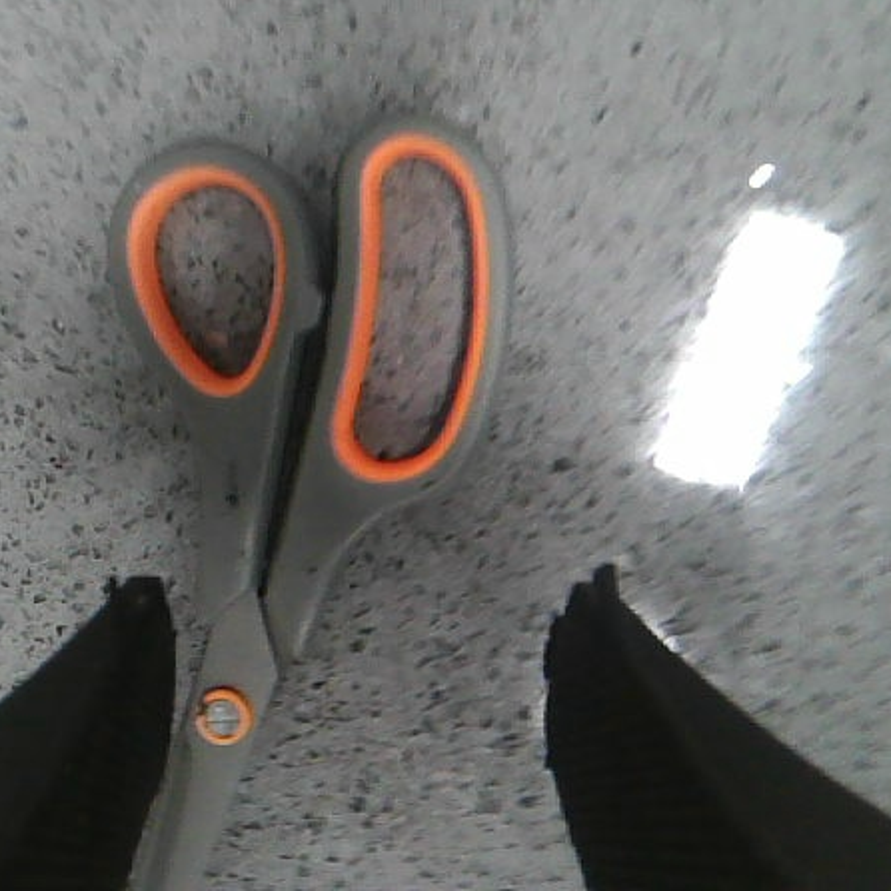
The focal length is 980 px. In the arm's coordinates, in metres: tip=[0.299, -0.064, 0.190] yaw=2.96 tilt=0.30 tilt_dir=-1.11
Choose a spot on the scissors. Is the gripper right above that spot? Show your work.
Scissors: pixel (326, 352)
Going straight down, the gripper lands at: (421, 509)
Error right in the picture: about -0.020 m
Error up in the picture: about 0.028 m
Picture right, in the arm's axes = (cos(yaw), sin(yaw)) = (cos(2.96), sin(2.96)) = (-0.984, 0.181)
Picture up, in the arm's axes = (-sin(yaw), cos(yaw)) = (-0.181, -0.984)
Move = error right * picture right + error up * picture up = -0.020 * (-0.984, 0.181) + 0.028 * (-0.181, -0.984) = (0.015, -0.031) m
New position = tip + move = (0.299, -0.064) + (0.015, -0.031) = (0.314, -0.095) m
Distance to move = sqrt(0.015^2 + (-0.031)^2) = 0.034 m
Lined up (within 0.02 m)? 0.034 >= 0.02, so no
